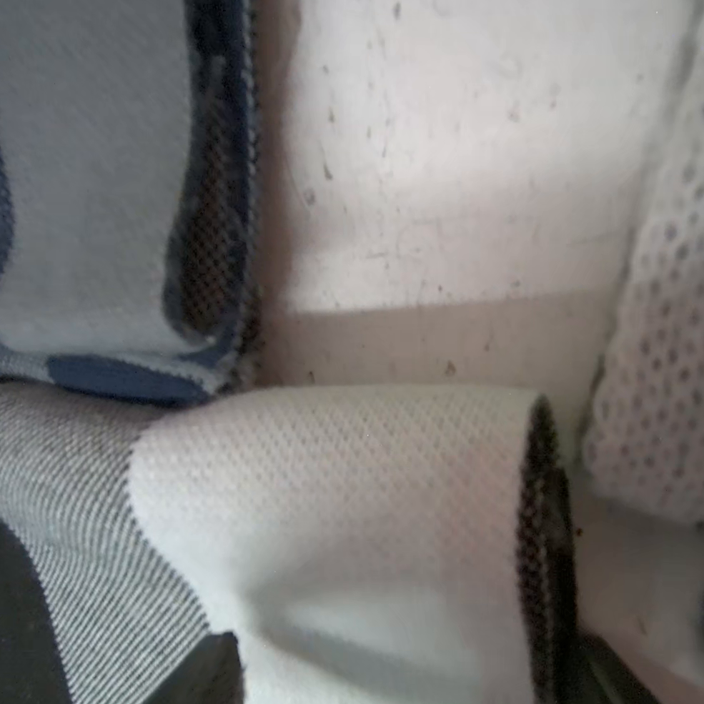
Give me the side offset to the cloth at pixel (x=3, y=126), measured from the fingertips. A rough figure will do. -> Left 9 centimetres
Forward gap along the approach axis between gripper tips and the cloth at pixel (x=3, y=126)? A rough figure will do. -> 5 centimetres
